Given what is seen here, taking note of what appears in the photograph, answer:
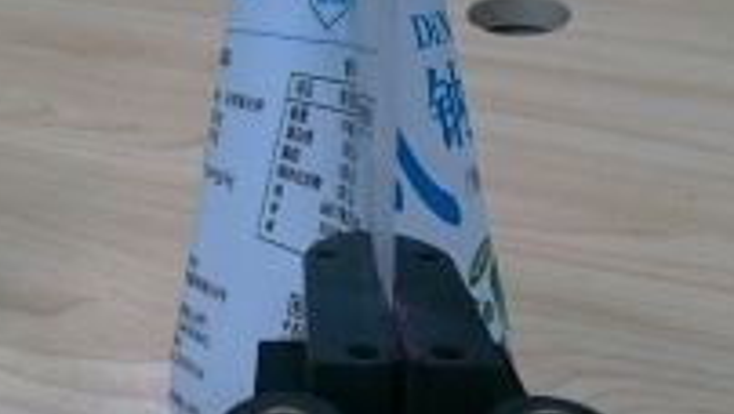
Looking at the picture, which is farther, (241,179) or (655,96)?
(655,96)

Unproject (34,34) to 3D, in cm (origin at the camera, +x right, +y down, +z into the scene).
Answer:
(-17.9, -9.3, 42.0)

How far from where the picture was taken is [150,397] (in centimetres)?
21.7

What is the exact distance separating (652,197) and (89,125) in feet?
0.75

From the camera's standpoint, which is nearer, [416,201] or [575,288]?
[416,201]

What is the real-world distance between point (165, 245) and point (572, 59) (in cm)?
19.8

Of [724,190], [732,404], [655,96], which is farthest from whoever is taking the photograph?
[655,96]

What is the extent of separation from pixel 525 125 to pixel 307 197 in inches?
8.26

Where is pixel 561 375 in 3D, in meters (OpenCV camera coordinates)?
(0.053, 0.047, 0.219)

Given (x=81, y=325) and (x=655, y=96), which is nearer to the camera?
(x=81, y=325)

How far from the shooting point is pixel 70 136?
1.096 feet

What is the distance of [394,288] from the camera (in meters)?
0.10

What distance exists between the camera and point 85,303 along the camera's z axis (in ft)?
0.82

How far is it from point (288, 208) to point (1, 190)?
0.718ft

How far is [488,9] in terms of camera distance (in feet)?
1.34

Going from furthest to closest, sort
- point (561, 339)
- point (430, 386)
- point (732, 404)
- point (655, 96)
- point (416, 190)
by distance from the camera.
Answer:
point (655, 96) > point (561, 339) > point (732, 404) > point (416, 190) > point (430, 386)

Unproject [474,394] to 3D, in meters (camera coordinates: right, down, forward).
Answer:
(0.010, 0.018, 0.078)

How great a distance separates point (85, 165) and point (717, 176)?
238 mm

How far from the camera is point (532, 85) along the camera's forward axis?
13.61 inches

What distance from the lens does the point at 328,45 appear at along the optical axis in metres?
0.12

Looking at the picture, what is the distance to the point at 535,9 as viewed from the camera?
406 millimetres

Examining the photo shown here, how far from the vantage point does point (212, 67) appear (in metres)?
0.38
